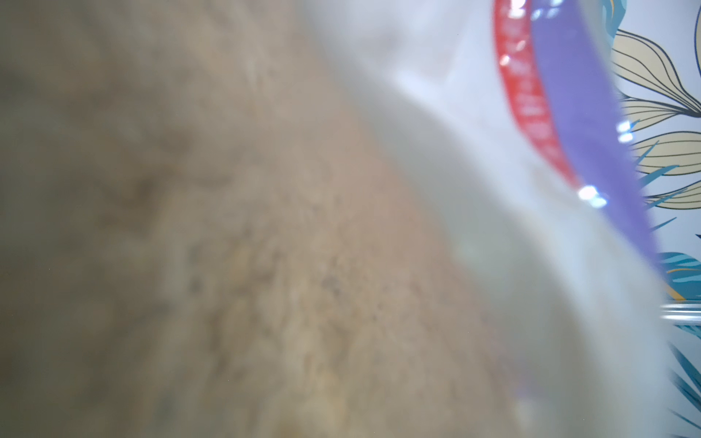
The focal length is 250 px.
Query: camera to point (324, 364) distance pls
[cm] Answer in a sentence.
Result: The depth of point (324, 364) is 8.7 cm.
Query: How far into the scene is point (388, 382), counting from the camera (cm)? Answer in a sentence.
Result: From where the picture was taken, point (388, 382) is about 9.7 cm away.
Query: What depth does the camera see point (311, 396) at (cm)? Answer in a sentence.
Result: The camera is separated from point (311, 396) by 8.0 cm.
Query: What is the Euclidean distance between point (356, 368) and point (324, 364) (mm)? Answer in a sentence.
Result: A string stretched from point (356, 368) to point (324, 364) would measure 14 mm.
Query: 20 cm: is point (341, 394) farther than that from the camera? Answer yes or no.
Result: no
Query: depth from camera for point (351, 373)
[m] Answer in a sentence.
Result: Seen from the camera, point (351, 373) lies at a depth of 0.090 m.
